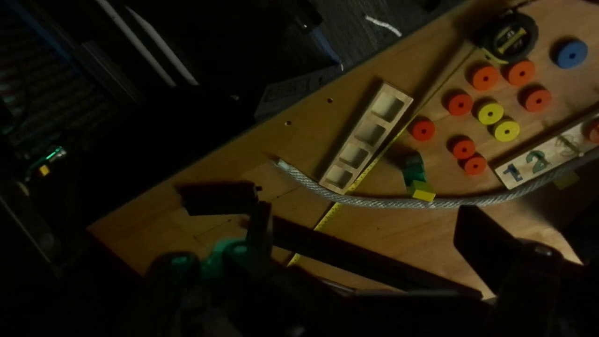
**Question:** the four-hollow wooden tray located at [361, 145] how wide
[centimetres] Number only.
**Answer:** 5.7

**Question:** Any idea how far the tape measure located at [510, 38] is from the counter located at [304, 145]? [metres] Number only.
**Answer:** 0.340

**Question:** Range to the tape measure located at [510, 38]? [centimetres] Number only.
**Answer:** 44.9

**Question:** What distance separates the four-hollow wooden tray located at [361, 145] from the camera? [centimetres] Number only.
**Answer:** 58.8

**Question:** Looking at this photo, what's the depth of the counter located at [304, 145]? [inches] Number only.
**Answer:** 24.2

